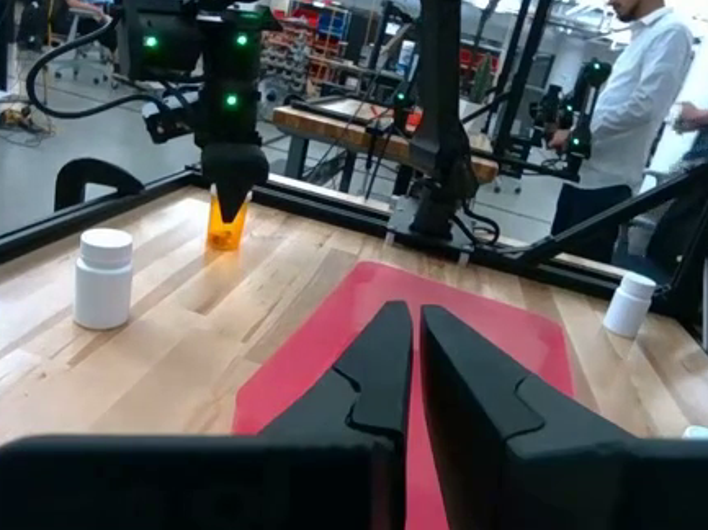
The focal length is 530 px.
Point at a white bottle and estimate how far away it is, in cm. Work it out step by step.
Pixel: (103, 262)
Edge pixels: (101, 329), (106, 230)
Size in the image = sqrt((106 - 101)**2 + (329 - 230)**2) = 99 px
Actual size ~ 7.8 cm
Depth = focal length * actual size / size in the image = 530 * 7.8 / 99 = 41.8 cm
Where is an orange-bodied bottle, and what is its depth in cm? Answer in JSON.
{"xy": [224, 233], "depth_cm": 60.0}
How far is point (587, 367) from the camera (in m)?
0.53
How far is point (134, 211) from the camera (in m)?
0.64
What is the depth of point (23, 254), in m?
0.49
